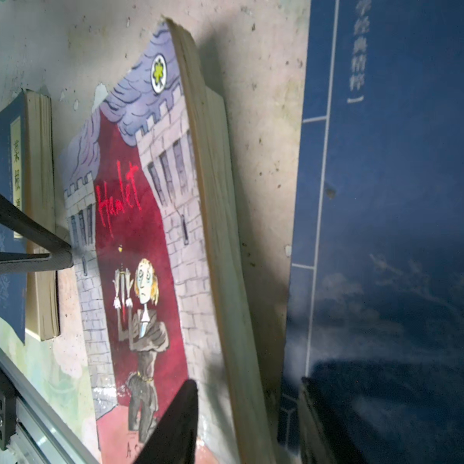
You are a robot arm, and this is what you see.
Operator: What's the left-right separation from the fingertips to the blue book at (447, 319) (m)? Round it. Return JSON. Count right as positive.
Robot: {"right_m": 0.06}
